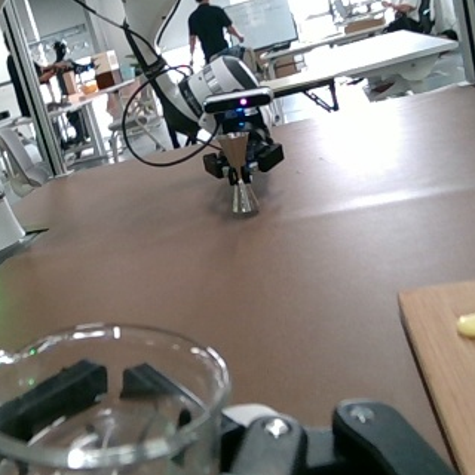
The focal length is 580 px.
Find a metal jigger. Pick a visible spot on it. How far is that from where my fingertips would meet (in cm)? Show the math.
Where the fingertips would meet: at (121, 375), depth ≈ 16.4 cm
Metal jigger: at (233, 144), depth ≈ 88.7 cm
Forward = object depth - fingertip depth = 88.7 - 16.4 = 72.3 cm
Right of the fingertips ≈ 12.5 cm
Down from the fingertips ≈ -9.2 cm
Distance = sqrt(forward^2 + right^2 + down^2) = sqrt(72.3^2 + 12.5^2 + (-9.2)^2) = 73.9 cm
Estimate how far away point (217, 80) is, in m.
1.043
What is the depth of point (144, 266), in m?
0.781
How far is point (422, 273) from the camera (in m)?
0.557
